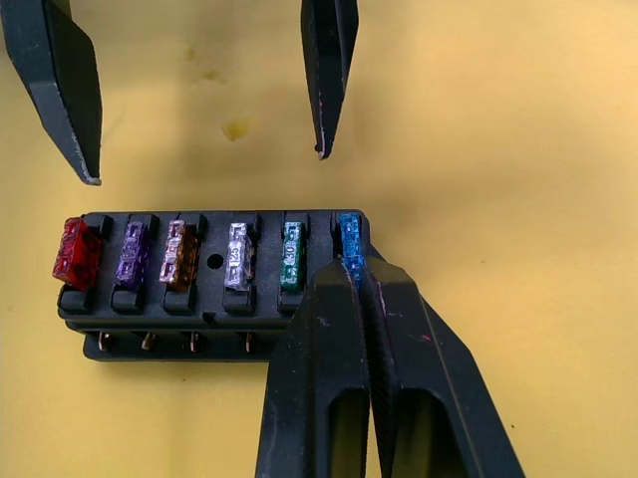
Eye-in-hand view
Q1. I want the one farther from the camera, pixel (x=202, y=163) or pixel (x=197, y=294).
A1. Pixel (x=202, y=163) is deeper.

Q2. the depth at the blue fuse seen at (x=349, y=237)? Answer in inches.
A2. About 4.2 inches.

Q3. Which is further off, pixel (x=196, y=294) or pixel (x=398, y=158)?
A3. Pixel (x=398, y=158) sits farther back.

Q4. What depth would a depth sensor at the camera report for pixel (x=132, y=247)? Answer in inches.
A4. Approximately 4.3 inches.

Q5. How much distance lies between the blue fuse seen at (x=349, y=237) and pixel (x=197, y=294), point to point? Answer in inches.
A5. Best guess: 1.8 inches.

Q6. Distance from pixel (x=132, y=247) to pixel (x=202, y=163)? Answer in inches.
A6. 2.4 inches or so.

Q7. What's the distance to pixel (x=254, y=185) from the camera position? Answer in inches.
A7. It's roughly 6.1 inches from the lens.

